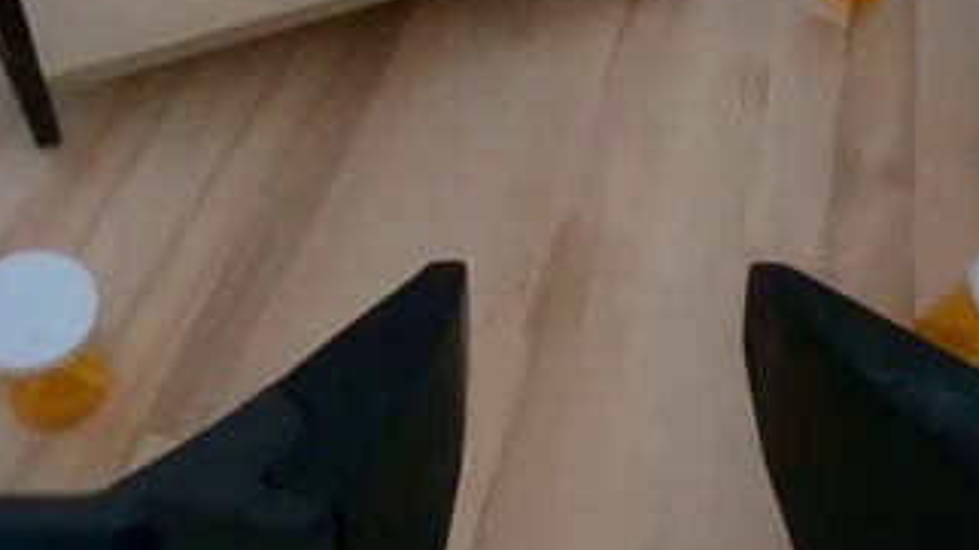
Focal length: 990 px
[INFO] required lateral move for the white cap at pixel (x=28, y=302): Left.
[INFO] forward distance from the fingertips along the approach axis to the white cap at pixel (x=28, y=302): 20.1 centimeters.
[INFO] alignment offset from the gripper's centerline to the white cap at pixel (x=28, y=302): 18.4 centimeters to the left, 11.0 centimeters down.
